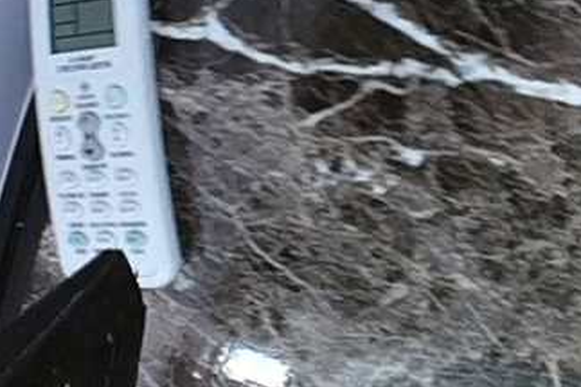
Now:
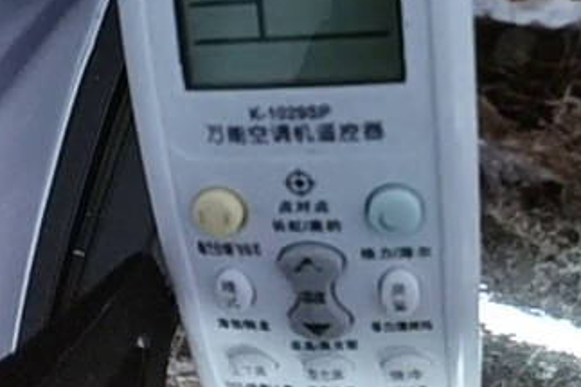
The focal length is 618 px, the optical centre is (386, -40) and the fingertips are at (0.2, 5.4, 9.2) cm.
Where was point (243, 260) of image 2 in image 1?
[65, 123]
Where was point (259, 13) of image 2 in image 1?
[75, 25]
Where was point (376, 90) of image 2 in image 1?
[108, 49]
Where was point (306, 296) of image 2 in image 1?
[86, 135]
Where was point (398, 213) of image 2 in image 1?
[117, 97]
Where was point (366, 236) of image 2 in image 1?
[106, 108]
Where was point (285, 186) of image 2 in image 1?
[79, 88]
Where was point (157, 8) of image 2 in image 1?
[44, 25]
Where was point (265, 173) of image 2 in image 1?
[73, 83]
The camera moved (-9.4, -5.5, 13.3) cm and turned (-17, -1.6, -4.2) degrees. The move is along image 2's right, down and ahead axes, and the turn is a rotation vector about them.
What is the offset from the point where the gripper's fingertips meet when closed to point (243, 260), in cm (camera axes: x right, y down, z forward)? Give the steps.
Match in image 1: (65, 123)
Lens distortion: large, but it mostly cancels out here
With the camera's turn undone = (65, 123) rotated by (17, 1.6, 4.2) degrees = (91, -87)
Disparity in y = -87 - 260 = -347 px
Pixels from centre = -87 - (-40) = -47 px
Depth = (focal length * move down - pixels from centre * move ahead) / disparity = (618 * (-5.5) - (-47) * 13.3) / (-347) = (-3399 - (-625.1)) / (-347) = -2773.9 / (-347) = 8.0 cm
Right of the camera ~ -2.0 cm
Down from the camera ~ 4.3 cm
Offset = (right, down, depth) - fingertips = (-2.0, 4.3, 8.0) - (0.2, 5.4, 9.2) = (-2.2, -1.1, -1.2) cm
Between the fingers? maybe
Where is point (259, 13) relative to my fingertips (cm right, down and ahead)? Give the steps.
Match in image 1: (75, 25)
Lens distortion: large, but it mostly cancels out here
With the camera's turn undone = (75, 25) rotated by (17, 1.6, 4.2) degrees = (94, -182)
Disparity in y = -182 - 13 = -195 px
Pixels from centre = -182 - (-40) = -142 px
Depth = (focal length * move down - pixels from centre * move ahead) / disparity = (618 * (-5.5) - (-142) * 13.3) / (-195) = (-3399 - (-1888.6)) / (-195) = -1510.4 / (-195) = 7.7 cm
Right of the camera = (x - centre x) * depth / focal length = (259 - 386) * 7.7 / 618 = -1.6 cm
Down from the camera = (y - centre y) * depth / focal length = (13 - (-40)) * 7.7 / 618 = 0.7 cm
Offset = (right, down, depth) - fingertips = (-1.6, 0.7, 7.7) - (0.2, 5.4, 9.2) = (-1.8, -4.7, -1.5) cm
Between the fingers? no
